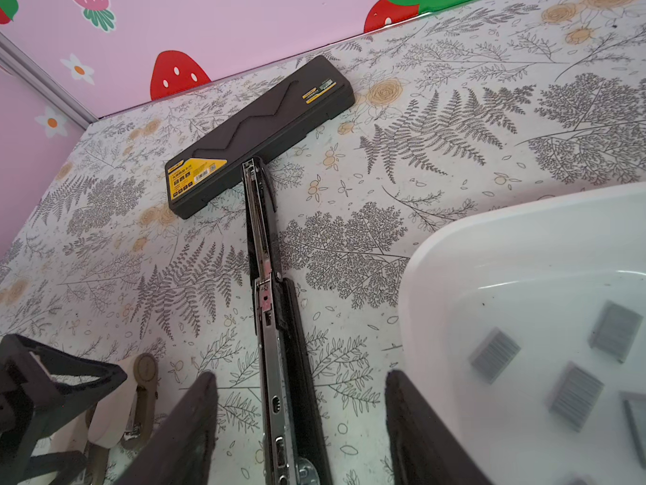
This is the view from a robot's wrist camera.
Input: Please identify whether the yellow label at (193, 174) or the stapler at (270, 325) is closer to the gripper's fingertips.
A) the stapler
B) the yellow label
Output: A) the stapler
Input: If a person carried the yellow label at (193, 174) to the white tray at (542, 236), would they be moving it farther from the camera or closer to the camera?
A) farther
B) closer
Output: B) closer
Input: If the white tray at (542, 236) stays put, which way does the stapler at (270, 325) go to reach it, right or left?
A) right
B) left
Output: A) right
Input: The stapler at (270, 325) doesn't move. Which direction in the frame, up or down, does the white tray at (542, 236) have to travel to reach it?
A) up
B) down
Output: B) down
